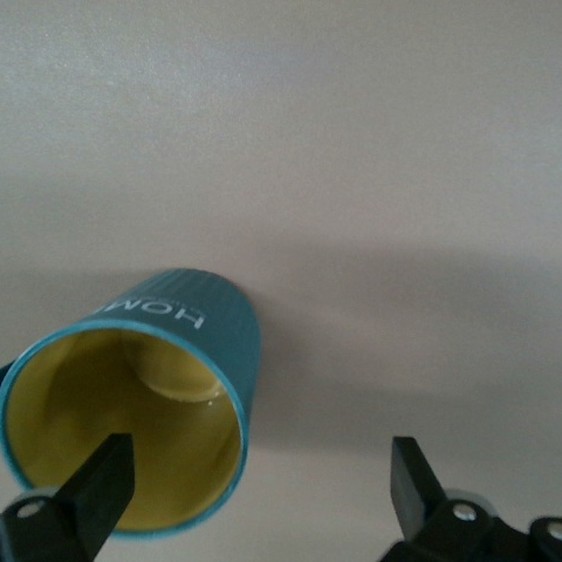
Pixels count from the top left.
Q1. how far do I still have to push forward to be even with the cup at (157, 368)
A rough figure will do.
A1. In the gripper's forward direction, the gap from the tips to the cup measures 0.08 m.

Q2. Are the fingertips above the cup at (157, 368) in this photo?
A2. No.

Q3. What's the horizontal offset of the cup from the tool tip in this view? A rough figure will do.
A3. Relative to the jaws, the side-to-side position of the cup is 0.06 m left.

